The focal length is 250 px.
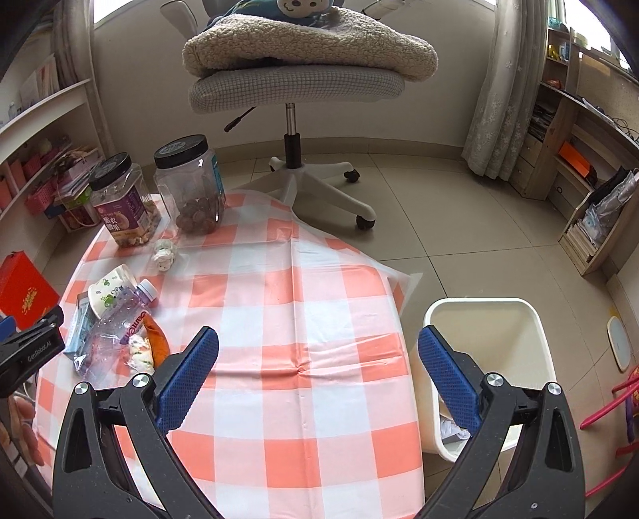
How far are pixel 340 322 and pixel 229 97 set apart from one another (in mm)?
405

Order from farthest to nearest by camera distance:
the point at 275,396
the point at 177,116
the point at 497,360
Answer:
the point at 177,116 > the point at 497,360 > the point at 275,396

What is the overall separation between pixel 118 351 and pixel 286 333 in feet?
0.839

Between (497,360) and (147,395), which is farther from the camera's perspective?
(497,360)

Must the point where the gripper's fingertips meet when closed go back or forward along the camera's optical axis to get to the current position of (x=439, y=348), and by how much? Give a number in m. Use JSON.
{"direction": "back", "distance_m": 0.040}

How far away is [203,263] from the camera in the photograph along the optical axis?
0.357m

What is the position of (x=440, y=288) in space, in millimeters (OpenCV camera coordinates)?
(350, 78, 651)

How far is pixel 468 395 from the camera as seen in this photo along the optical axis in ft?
0.206

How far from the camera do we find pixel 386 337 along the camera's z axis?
28.2 centimetres

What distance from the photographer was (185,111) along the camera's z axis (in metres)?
0.907

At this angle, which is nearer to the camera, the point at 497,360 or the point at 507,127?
the point at 497,360

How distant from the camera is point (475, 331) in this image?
1.120 ft

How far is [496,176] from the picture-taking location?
3.414ft

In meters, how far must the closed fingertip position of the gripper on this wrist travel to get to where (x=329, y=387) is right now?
0.151

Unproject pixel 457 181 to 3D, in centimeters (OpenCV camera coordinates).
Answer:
(70.3, -40.5, 107.1)

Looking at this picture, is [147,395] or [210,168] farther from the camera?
[210,168]

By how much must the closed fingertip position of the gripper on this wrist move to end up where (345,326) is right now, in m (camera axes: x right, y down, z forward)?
(0.030, 0.043, 0.162)

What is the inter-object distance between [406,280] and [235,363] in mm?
327

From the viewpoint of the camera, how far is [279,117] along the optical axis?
3.446ft

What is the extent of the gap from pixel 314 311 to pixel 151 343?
0.220 metres

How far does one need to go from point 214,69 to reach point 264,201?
1.005 feet

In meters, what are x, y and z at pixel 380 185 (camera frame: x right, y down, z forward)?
(0.259, -0.327, 1.004)

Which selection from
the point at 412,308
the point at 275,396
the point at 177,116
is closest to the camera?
the point at 275,396

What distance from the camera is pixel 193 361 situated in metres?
0.085

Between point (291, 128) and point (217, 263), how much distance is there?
51.3 cm

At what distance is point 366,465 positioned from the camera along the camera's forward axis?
181mm

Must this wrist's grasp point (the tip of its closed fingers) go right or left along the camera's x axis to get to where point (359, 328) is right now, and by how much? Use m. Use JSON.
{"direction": "right", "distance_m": 0.048}
